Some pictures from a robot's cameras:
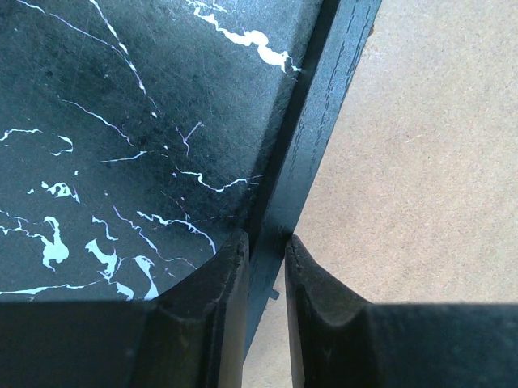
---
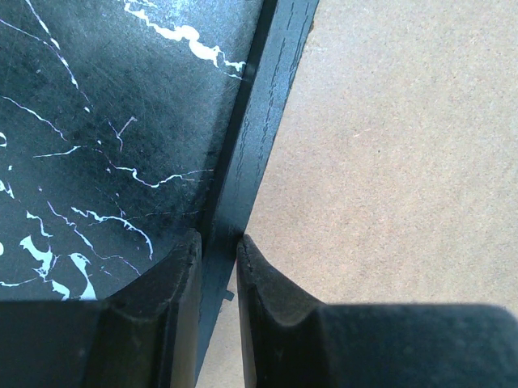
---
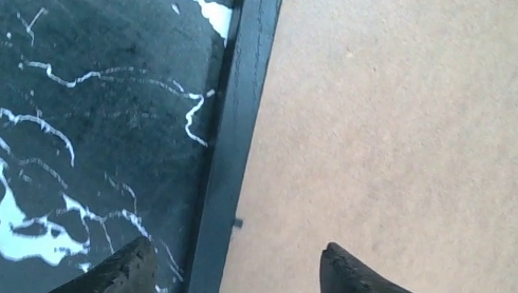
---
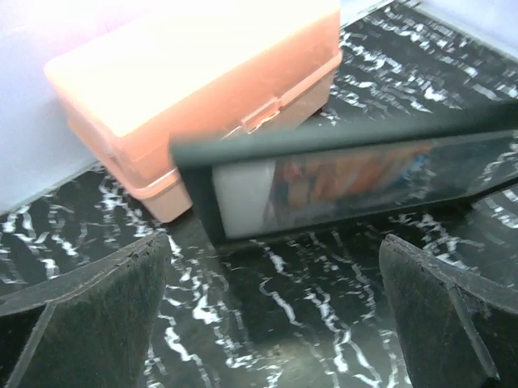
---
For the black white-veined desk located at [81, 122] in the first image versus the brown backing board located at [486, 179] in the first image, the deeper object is the brown backing board.
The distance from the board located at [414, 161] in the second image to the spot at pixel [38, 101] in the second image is 15.9 cm.
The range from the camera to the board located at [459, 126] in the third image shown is 23.5 cm.
